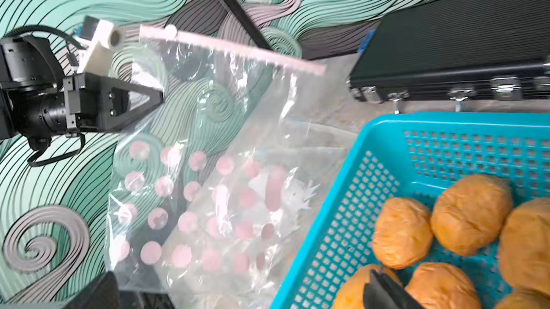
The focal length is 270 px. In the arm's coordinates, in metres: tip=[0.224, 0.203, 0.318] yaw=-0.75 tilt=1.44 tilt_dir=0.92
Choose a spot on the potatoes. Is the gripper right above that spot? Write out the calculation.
Potatoes: at (470, 214)
Spot straight below the gripper: below the image
Gap right in the image ~ 0.110 m
Gap up in the image ~ 0.145 m
Image right, in the arm's axes = (cos(yaw), sin(yaw)) = (cos(-0.75), sin(-0.75)) = (0.732, -0.682)
Image up, in the arm's axes = (-sin(yaw), cos(yaw)) = (0.682, 0.732)
Move = gap right * image right + gap up * image up = 0.110 * (0.732, -0.682) + 0.145 * (0.682, 0.732) = (0.179, 0.031) m
New position = tip + move = (0.224, 0.203) + (0.179, 0.031) = (0.403, 0.234) m
Length of the move = sqrt(0.179**2 + 0.031**2) = 0.182 m
Lined up (within 0.02 m)? 0.182 >= 0.02, so no
